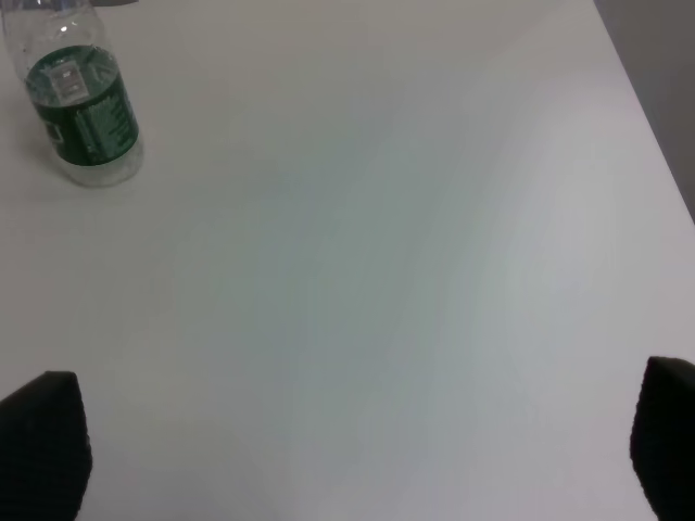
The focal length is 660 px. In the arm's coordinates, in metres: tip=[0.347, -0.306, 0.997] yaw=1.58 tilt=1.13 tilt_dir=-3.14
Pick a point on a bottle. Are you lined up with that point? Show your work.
Bottle: pixel (57, 42)
Spot straight below the gripper: below the image
Gap right in the image: about -0.150 m
Gap up in the image: about 0.272 m
Image right, in the arm's axes = (cos(yaw), sin(yaw)) = (cos(1.58), sin(1.58)) = (-0.009, 1.000)
Image up, in the arm's axes = (-sin(yaw), cos(yaw)) = (-1.000, -0.009)
Move = gap right * image right + gap up * image up = -0.150 * (-0.009, 1.000) + 0.272 * (-1.000, -0.009) = (-0.271, -0.152) m
New position = tip + move = (0.347, -0.306) + (-0.271, -0.152) = (0.076, -0.458) m
Distance to move = sqrt((-0.271)^2 + (-0.152)^2) = 0.311 m
Lined up (within 0.02 m)? 0.311 >= 0.02, so no
